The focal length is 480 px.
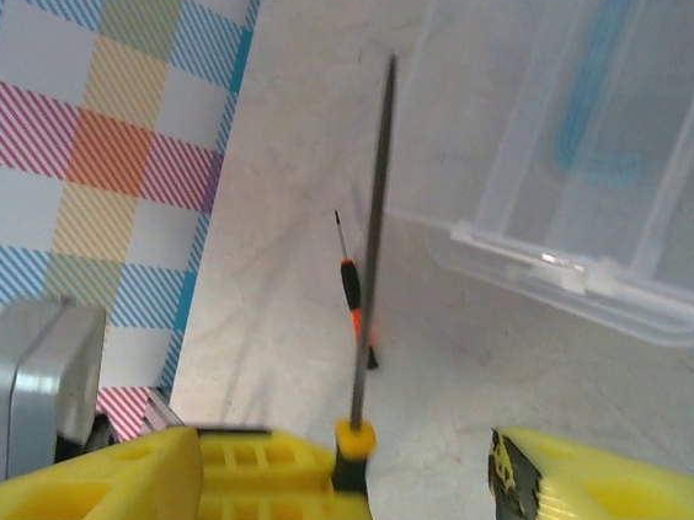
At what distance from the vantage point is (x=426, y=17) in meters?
0.402

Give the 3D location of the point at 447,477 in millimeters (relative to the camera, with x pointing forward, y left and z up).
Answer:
(323, -68, -147)

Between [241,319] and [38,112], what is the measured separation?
323 millimetres

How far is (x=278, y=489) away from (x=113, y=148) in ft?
1.797

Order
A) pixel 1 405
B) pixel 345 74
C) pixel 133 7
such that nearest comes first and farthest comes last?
pixel 1 405
pixel 345 74
pixel 133 7

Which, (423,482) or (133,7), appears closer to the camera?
(423,482)

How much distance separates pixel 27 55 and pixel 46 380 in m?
0.556

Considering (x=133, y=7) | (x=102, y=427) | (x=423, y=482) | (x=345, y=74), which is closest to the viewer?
(x=102, y=427)

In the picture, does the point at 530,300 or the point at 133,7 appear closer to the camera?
the point at 530,300

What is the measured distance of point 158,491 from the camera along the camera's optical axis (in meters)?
0.072

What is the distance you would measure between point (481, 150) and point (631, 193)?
0.106 m

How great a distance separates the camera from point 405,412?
356 mm

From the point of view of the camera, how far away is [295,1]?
553 mm

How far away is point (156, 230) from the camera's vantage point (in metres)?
0.644

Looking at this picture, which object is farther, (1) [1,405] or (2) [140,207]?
(2) [140,207]

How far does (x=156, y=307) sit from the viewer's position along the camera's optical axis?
66.6 cm

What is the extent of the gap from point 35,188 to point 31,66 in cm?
13.1

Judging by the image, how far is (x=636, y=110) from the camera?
273 millimetres

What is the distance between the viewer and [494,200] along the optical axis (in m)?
0.330

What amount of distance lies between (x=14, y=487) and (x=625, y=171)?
0.300m

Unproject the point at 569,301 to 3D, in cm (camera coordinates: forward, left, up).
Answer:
(28.4, -13.0, -2.5)

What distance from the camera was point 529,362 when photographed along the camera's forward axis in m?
0.295

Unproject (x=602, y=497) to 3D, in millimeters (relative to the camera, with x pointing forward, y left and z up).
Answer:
(69, -37, -34)
